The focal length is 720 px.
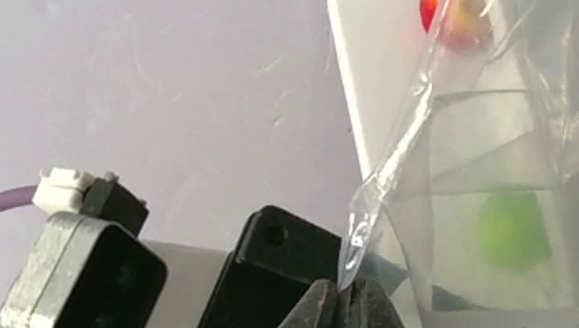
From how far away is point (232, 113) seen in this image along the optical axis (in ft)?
2.479

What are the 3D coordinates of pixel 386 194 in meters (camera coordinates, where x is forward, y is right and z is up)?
(0.161, 0.022, -0.007)

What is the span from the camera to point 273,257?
248 millimetres

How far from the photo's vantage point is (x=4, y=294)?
2.405ft

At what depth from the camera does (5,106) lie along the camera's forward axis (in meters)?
0.717

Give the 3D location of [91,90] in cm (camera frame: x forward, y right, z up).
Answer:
(72.8, -18.8, 7.0)

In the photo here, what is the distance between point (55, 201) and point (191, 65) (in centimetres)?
51.1

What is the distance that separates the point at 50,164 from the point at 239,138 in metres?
0.184

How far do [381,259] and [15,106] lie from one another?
2.058 ft

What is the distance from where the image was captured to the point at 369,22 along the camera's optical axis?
70.8 centimetres

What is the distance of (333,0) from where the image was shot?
2.321 ft

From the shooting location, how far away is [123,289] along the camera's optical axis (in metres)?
0.244

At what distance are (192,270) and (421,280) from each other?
11.7cm

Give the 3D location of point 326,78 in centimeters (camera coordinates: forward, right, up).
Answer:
(76.7, 4.2, 8.9)

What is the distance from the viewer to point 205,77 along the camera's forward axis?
2.447 feet

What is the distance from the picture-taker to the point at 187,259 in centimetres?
26.1
